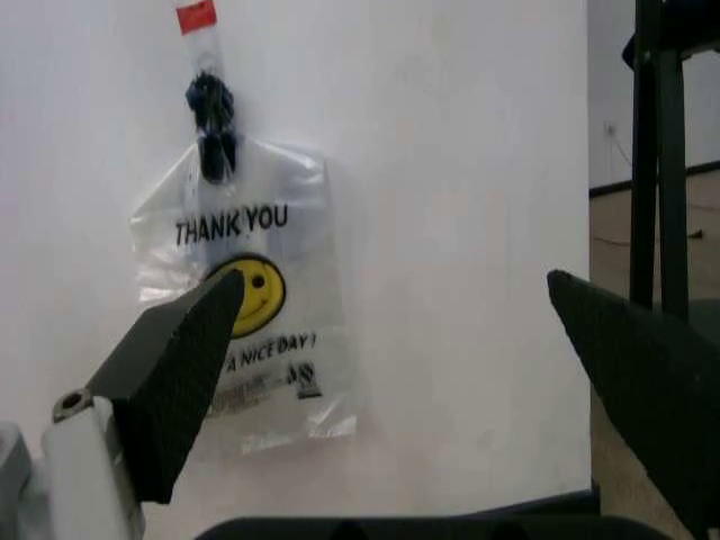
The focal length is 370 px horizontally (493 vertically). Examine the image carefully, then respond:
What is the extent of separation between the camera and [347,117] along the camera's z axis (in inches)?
20.08

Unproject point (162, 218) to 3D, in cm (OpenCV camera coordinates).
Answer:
(-27.4, -5.7, 51.3)

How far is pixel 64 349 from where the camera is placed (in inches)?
22.08

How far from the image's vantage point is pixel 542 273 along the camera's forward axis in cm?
55.1

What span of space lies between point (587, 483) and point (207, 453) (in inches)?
24.52

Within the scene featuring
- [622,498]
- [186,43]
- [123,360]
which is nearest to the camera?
[123,360]

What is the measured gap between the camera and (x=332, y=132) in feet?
1.682

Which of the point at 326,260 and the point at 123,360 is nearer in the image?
the point at 123,360

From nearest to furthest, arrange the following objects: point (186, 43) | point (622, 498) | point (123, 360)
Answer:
point (123, 360) → point (186, 43) → point (622, 498)

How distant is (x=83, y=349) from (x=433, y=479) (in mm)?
577

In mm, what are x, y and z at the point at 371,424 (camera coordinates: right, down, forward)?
(23, 182, 588)

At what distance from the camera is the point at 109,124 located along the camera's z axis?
50.6 cm

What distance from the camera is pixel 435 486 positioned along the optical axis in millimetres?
610

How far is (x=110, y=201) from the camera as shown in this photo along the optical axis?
0.524 meters

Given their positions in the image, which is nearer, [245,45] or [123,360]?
[123,360]

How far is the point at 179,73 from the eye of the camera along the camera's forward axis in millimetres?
497

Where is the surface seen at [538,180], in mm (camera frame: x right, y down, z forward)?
(262, -100, 528)

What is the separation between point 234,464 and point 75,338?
284mm

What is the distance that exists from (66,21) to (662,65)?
1.072 m

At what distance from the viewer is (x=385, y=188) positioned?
526 mm

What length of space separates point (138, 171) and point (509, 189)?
531 millimetres

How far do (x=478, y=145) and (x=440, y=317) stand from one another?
0.645 ft

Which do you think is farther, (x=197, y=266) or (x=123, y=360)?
(x=197, y=266)
